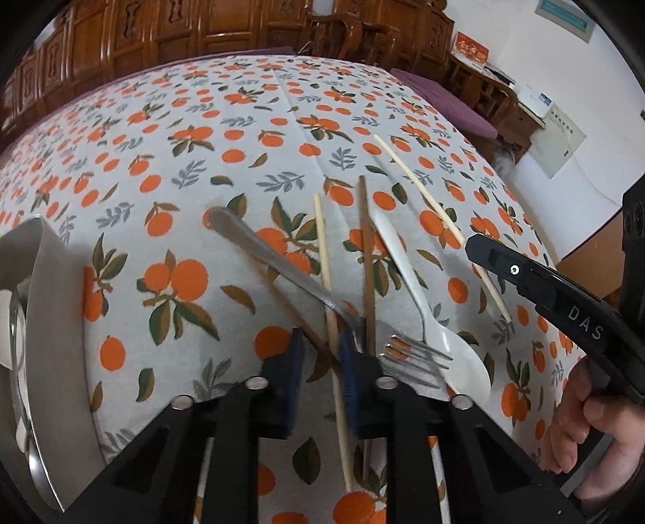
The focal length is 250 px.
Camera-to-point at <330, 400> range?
Maybe 4.6 inches.
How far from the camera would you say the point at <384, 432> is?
It's about 2.5 inches away.
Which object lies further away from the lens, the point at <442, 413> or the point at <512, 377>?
The point at <512, 377> is more distant.
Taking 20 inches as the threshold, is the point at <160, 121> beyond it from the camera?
no
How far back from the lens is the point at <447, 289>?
Approximately 6.5 inches.
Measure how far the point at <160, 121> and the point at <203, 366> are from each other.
They're about 10.8 inches apart.
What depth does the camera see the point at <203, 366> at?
4.4 inches.
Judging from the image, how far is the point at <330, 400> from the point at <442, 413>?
That's roughly 2.6 inches.
